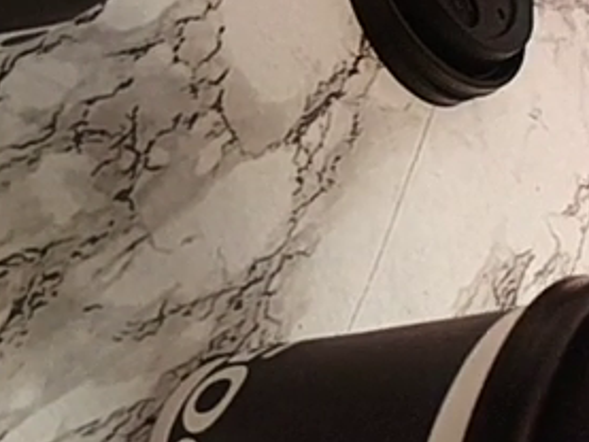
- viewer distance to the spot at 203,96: 19.7 cm
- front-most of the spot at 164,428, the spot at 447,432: the spot at 447,432
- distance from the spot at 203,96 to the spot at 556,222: 20.2 cm
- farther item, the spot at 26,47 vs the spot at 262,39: the spot at 262,39
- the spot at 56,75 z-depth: 16.8 cm
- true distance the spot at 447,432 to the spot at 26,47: 13.0 cm
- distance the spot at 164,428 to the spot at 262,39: 11.8 cm
